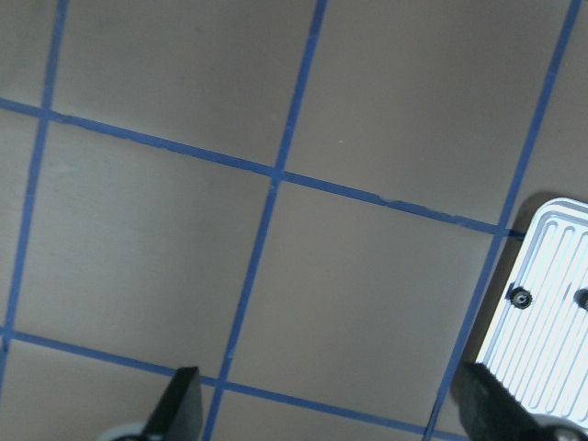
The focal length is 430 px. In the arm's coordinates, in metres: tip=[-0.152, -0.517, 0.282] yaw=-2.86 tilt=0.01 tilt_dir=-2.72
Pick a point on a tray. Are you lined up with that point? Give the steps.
Tray: pixel (551, 257)
Where the gripper would land: (304, 245)
Error right in the picture ~ 0.260 m
Error up in the picture ~ -0.020 m
Picture right, in the arm's axes = (cos(yaw), sin(yaw)) = (cos(-2.86), sin(-2.86)) = (-0.961, -0.278)
Picture up, in the arm's axes = (-sin(yaw), cos(yaw)) = (0.278, -0.961)
Move = error right * picture right + error up * picture up = 0.260 * (-0.961, -0.278) + (-0.020) * (0.278, -0.961) = (-0.255, -0.053) m
Goal = tip + move = (-0.152, -0.517) + (-0.255, -0.053) = (-0.407, -0.570) m
Distance to move = sqrt((-0.255)**2 + (-0.053)**2) = 0.260 m
Lined up (within 0.02 m)? 0.260 >= 0.02, so no
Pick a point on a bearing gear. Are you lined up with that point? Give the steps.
Bearing gear: pixel (520, 296)
Where the gripper would land: (304, 245)
Error right in the picture ~ 0.225 m
Error up in the picture ~ -0.059 m
Picture right, in the arm's axes = (cos(yaw), sin(yaw)) = (cos(-2.86), sin(-2.86)) = (-0.961, -0.278)
Picture up, in the arm's axes = (-sin(yaw), cos(yaw)) = (0.278, -0.961)
Move = error right * picture right + error up * picture up = 0.225 * (-0.961, -0.278) + (-0.059) * (0.278, -0.961) = (-0.233, -0.006) m
Goal = tip + move = (-0.152, -0.517) + (-0.233, -0.006) = (-0.385, -0.523) m
Distance to move = sqrt((-0.233)**2 + (-0.006)**2) = 0.233 m
Lined up (within 0.02 m)? 0.233 >= 0.02, so no
